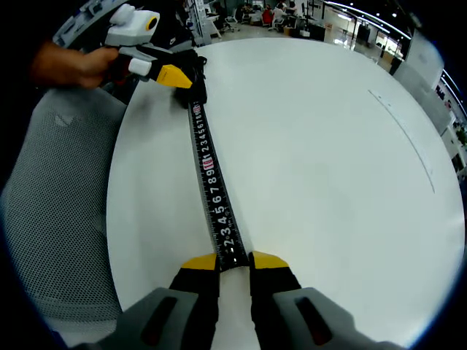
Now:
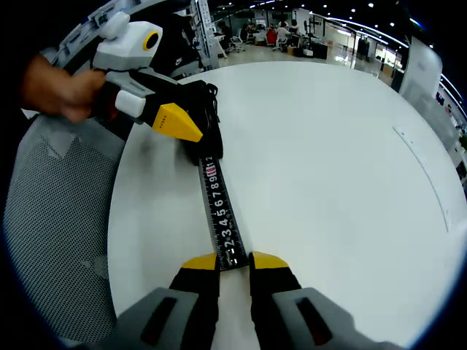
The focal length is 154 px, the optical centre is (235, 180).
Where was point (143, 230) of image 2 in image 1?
[141, 158]
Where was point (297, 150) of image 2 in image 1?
[266, 96]
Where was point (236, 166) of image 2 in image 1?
[216, 107]
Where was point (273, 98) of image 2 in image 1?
[253, 64]
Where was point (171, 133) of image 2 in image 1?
[170, 82]
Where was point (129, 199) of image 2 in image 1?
[131, 140]
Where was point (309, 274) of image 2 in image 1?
[273, 177]
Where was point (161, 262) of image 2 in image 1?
[153, 176]
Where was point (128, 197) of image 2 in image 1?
[130, 140]
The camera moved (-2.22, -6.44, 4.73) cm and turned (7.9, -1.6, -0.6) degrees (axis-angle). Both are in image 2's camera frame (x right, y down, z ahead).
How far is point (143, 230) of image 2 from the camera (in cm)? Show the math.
Match in image 1: (141, 158)
Lens distortion: too large to triangulate
Depth ≈ 14.7 cm
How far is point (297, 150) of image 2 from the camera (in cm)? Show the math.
Match in image 1: (266, 96)
Lens distortion: too large to triangulate
Depth ≈ 18.1 cm
